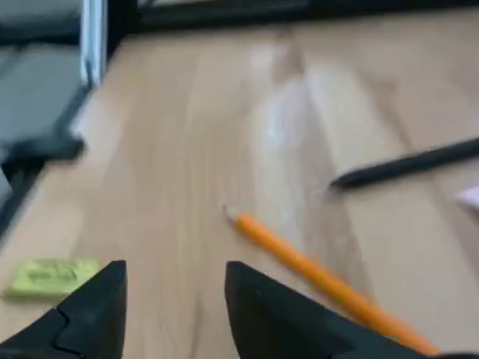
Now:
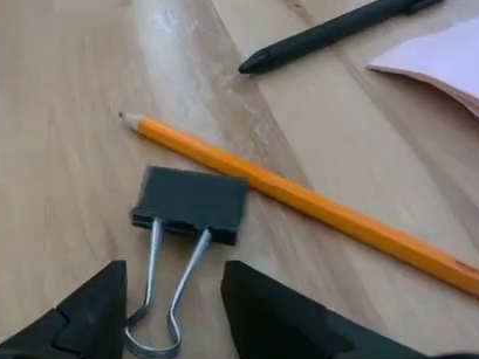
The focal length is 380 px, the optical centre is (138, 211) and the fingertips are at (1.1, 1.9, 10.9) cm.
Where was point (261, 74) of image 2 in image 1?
[351, 190]
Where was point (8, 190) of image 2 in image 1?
[131, 253]
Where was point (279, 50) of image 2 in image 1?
[371, 172]
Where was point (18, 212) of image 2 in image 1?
[135, 271]
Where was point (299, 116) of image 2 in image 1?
[377, 233]
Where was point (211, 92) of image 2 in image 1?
[303, 200]
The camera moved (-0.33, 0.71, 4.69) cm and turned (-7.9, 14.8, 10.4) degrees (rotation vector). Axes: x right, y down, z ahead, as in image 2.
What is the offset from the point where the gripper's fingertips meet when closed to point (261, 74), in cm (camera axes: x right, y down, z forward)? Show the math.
In image 1: (351, 190)
Lens distortion: small
Without the rotation = (351, 190) rotated by (7.9, -14.8, -10.4) degrees = (229, 114)
Shift in y = 114 - 74 = 40 px
Pixels from centre = 114 - 211 = -97 px
Depth = (focal length × move down - pixels from centre × move ahead) / shift = (380 × 0.71 - (-97) × 4.69) / 40 = (269.8 - (-454.93)) / 40 = 724.73 / 40 = 18.1 cm
Right of the camera = (x - centre x) × depth / focal length = (261 - 138) × 18.1 / 380 = 5.9 cm
Down from the camera = (y - centre y) × depth / focal length = (74 - 211) × 18.1 / 380 = -6.5 cm
Offset = (right, down, depth) - fingertips = (5.9, -6.5, 18.1) - (1.1, 1.9, 10.9) = (4.8, -8.4, 7.2) cm
Is that point where the fingertips would close? no
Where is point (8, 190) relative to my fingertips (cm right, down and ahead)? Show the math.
In image 1: (131, 253)
Lens distortion: small
Without the rotation = (131, 253) rotated by (7.9, -14.8, -10.4) degrees = (34, 211)
Shift in x = 34 - 8 = 26 px
Pixels from centre = 34 - 138 = -104 px
Depth = (focal length × move right - pixels from centre × move ahead) / shift = (380 × (-0.33) - (-104) × 4.69) / 26 = (-125.4 - (-487.76)) / 26 = 362.36 / 26 = 13.9 cm
Right of the camera = (x - centre x) × depth / focal length = (8 - 138) × 13.9 / 380 = -4.8 cm
Down from the camera = (y - centre y) × depth / focal length = (190 - 211) × 13.9 / 380 = -0.8 cm
Offset = (right, down, depth) - fingertips = (-4.8, -0.8, 13.9) - (1.1, 1.9, 10.9) = (-5.9, -2.7, 3.0) cm
Is that point where the fingertips would close? no
